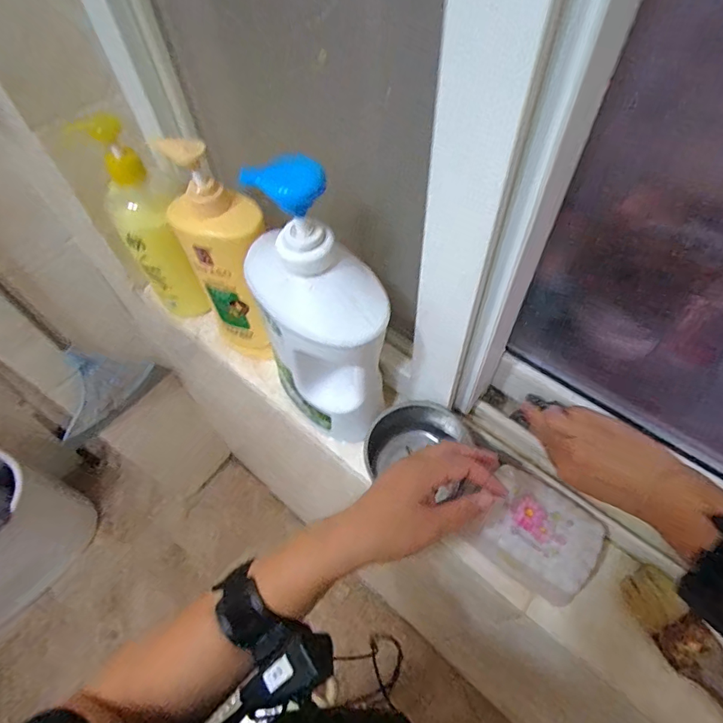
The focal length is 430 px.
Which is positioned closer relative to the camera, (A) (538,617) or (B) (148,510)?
(A) (538,617)

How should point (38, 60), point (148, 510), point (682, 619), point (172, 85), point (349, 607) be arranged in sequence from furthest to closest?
point (148, 510) > point (349, 607) > point (38, 60) > point (172, 85) > point (682, 619)

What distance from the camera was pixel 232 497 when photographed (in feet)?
4.903

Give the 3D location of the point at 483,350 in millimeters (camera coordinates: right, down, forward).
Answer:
(106, -10, 377)

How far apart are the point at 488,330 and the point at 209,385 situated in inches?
40.73

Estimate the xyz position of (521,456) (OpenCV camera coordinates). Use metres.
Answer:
(0.164, 0.097, 0.446)

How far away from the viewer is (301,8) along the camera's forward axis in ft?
1.552

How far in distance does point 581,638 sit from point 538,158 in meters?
0.390

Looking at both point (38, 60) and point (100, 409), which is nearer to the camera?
point (38, 60)

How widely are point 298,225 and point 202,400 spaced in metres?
1.068

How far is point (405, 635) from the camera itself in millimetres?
1114

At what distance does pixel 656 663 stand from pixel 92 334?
40.75 inches

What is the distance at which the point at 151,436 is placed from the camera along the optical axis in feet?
4.202

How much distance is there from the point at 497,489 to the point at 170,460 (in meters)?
1.272

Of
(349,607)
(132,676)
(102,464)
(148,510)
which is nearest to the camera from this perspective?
(132,676)

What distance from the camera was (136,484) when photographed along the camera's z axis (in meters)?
1.388

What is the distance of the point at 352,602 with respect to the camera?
1.151 meters

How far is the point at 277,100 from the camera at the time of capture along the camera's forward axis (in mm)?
484

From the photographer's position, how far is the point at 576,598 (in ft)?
1.288

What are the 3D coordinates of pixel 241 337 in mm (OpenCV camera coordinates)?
(-139, -27, 503)

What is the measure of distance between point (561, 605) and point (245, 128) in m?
0.575

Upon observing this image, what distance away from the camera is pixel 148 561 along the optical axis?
4.836 feet

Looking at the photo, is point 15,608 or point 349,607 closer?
point 349,607
